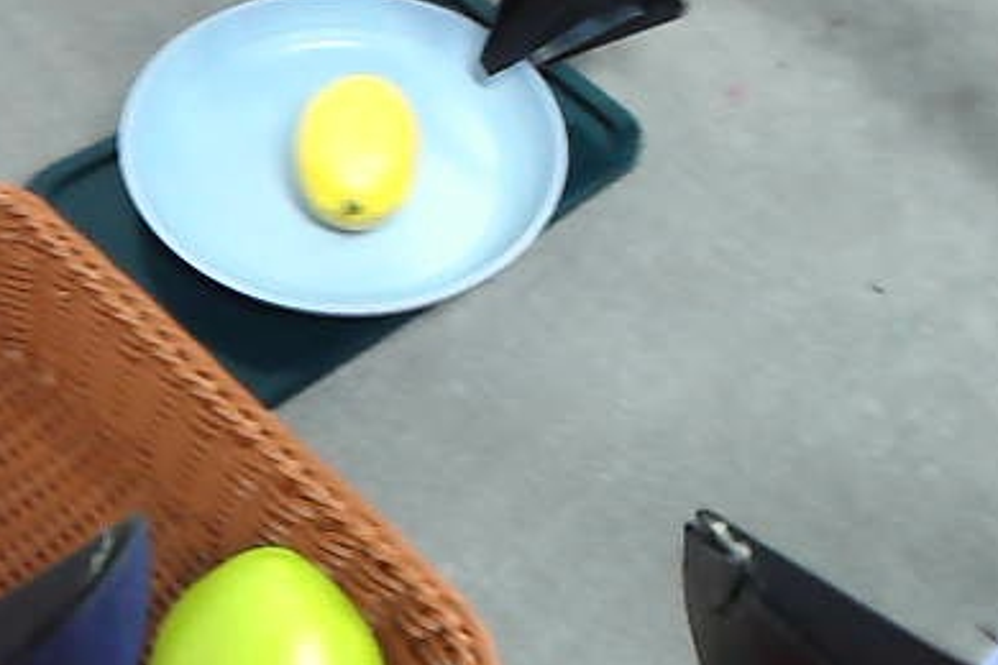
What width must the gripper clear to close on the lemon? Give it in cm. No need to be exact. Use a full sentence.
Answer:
The lemon is roughly 5 cm across.
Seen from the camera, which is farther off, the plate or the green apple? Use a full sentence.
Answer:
Comparing the green apple and the plate, the more distant object is the plate.
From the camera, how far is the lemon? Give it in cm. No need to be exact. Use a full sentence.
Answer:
The lemon has a depth from the camera of 50 cm.
